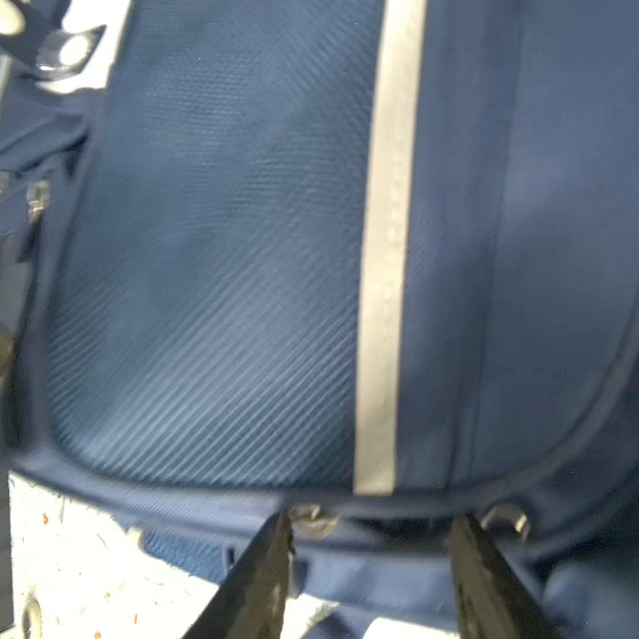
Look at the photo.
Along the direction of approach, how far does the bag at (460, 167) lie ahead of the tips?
~0.016 m
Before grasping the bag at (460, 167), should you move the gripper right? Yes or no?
Yes
